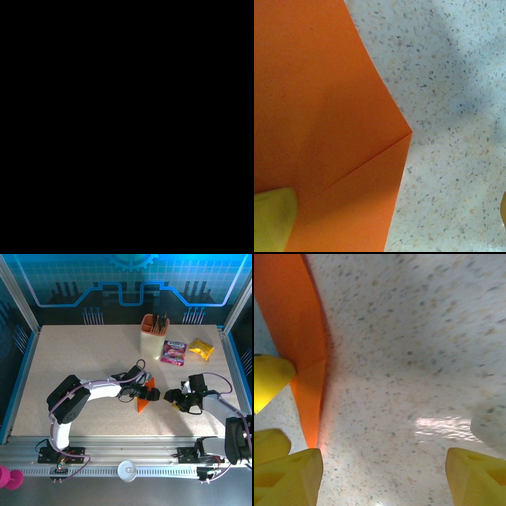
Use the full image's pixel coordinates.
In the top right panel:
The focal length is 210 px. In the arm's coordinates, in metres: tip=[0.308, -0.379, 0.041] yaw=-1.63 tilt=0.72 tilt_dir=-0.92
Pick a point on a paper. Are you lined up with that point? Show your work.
Paper: at (306, 105)
Spot straight below the gripper: (372, 185)
Gap right in the picture: about -0.035 m
Gap up in the picture: about 0.044 m
Picture right, in the arm's axes = (cos(yaw), sin(yaw)) = (cos(-1.63), sin(-1.63)) = (-0.059, -0.998)
Picture up, in the arm's axes = (-sin(yaw), cos(yaw)) = (0.998, -0.059)
Move = gap right * picture right + gap up * picture up = -0.035 * (-0.059, -0.998) + 0.044 * (0.998, -0.059) = (0.046, 0.032) m
Goal = tip + move = (0.308, -0.379) + (0.046, 0.032) = (0.354, -0.347) m
Distance to move = sqrt(0.046^2 + 0.032^2) = 0.056 m
Lined up (within 0.02 m)? 0.056 >= 0.02, so no
